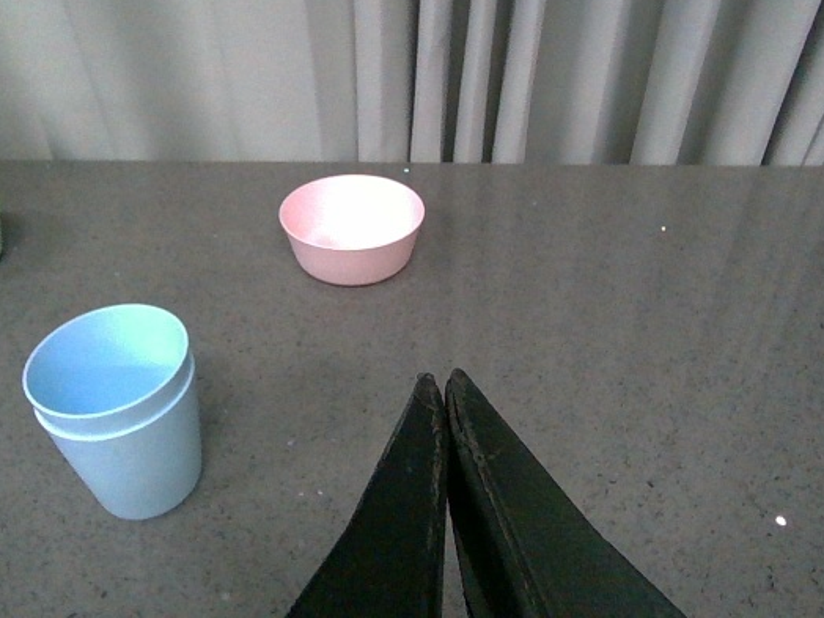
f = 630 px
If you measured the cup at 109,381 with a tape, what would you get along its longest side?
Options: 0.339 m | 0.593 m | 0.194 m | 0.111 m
0.111 m

